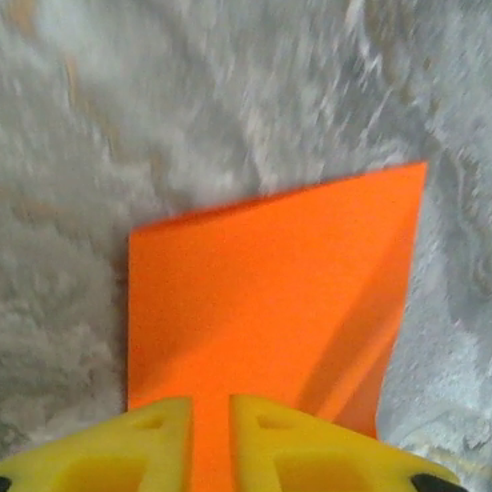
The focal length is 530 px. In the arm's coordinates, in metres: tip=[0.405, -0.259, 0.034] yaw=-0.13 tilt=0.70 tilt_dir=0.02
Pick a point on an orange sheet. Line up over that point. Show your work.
Orange sheet: pixel (267, 296)
Where the gripper would land: (159, 384)
Offset right in the picture ~ 0.029 m
Offset up in the picture ~ 0.010 m
Picture right, in the arm's axes = (cos(yaw), sin(yaw)) = (cos(-0.13), sin(-0.13)) = (0.992, -0.130)
Picture up, in the arm's axes = (-sin(yaw), cos(yaw)) = (0.130, 0.992)
Move = offset right * picture right + offset up * picture up = 0.029 * (0.992, -0.130) + 0.010 * (0.130, 0.992) = (0.030, 0.006) m
Target = tip + move = (0.405, -0.259) + (0.030, 0.006) = (0.435, -0.253) m
Distance to move = sqrt(0.030**2 + 0.006**2) = 0.031 m
Lined up before moving (within 0.02 m)? 0.031 >= 0.02, so no
